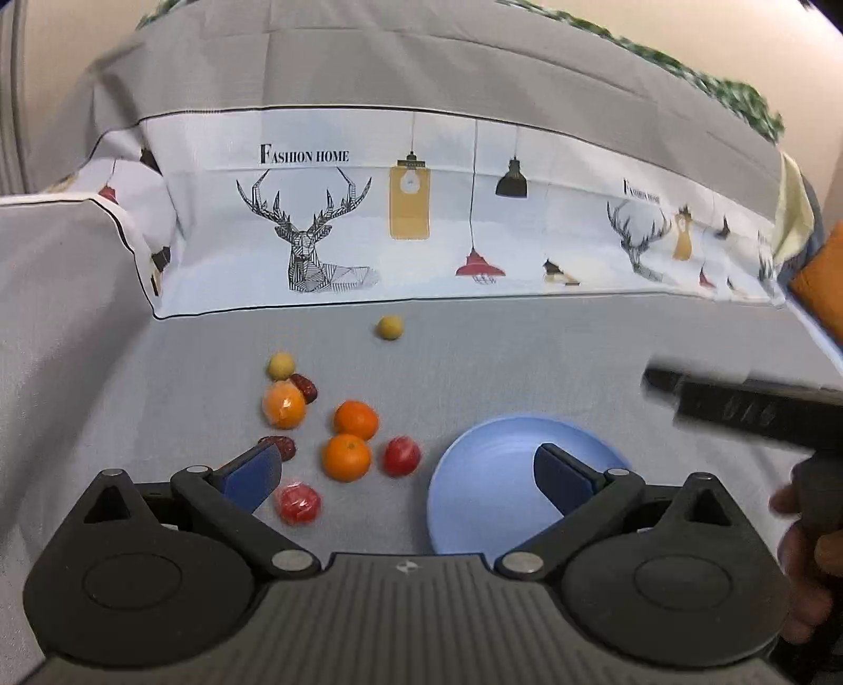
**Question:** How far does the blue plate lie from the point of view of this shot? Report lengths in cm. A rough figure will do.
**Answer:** 30 cm.

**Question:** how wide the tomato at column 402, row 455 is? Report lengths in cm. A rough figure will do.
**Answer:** 3 cm.

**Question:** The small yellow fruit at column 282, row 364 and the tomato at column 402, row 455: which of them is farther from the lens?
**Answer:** The small yellow fruit.

